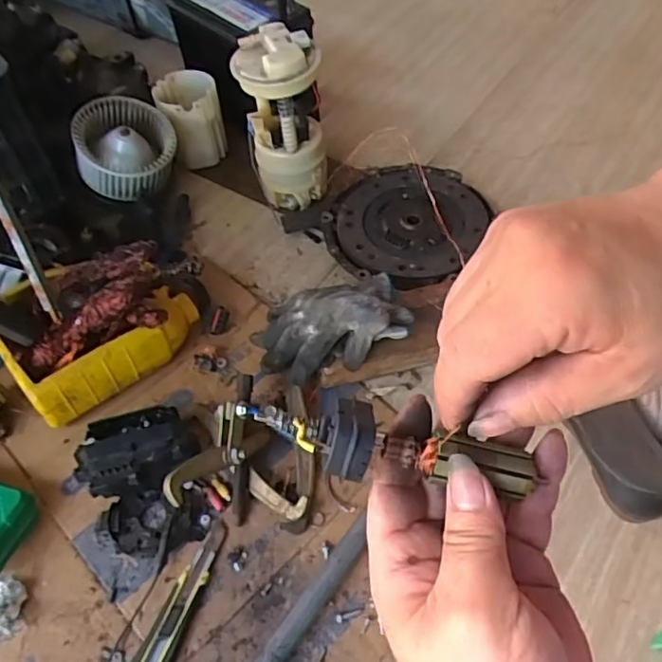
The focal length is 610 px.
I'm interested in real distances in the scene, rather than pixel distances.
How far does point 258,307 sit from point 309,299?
127 millimetres

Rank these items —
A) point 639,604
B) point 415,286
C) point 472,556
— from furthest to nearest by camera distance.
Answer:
point 415,286 → point 639,604 → point 472,556

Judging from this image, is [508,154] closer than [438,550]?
No

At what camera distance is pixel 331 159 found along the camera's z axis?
3.424ft

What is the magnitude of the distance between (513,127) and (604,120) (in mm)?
156

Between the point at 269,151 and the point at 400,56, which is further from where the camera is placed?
the point at 400,56

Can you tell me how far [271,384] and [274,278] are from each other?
0.191 m

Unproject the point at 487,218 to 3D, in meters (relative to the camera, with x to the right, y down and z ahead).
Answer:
(0.230, -0.166, 0.897)

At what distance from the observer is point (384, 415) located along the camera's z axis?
2.452ft

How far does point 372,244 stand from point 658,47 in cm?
73.4

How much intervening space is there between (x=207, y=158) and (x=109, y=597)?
71.7 centimetres

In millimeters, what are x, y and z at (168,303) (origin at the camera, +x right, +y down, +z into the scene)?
(-215, -36, 804)

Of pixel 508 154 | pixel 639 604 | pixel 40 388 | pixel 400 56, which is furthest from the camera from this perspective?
pixel 400 56

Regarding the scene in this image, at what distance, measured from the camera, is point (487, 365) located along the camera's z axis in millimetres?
212

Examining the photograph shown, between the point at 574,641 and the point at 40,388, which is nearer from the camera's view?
the point at 574,641

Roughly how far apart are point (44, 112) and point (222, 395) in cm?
59.1

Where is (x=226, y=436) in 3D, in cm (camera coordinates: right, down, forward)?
(-11.6, 11.7, 67.2)

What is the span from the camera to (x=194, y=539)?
0.668m

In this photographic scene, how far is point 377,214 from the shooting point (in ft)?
2.955

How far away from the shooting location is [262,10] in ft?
3.275

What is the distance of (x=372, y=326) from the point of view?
0.701m

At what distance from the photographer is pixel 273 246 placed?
0.942m

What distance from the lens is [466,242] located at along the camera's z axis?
34.61 inches
